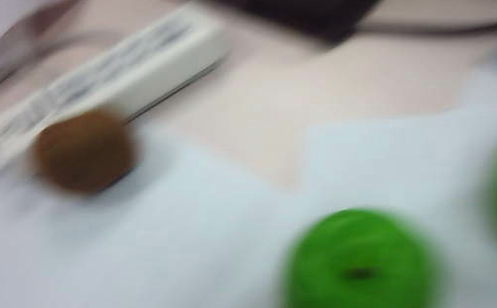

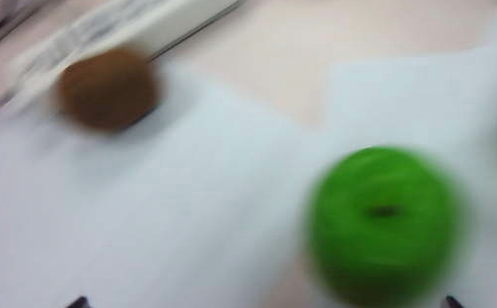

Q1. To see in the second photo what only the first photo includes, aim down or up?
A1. up

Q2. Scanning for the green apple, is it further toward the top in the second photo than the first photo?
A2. yes

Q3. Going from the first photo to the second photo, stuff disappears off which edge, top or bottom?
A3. top

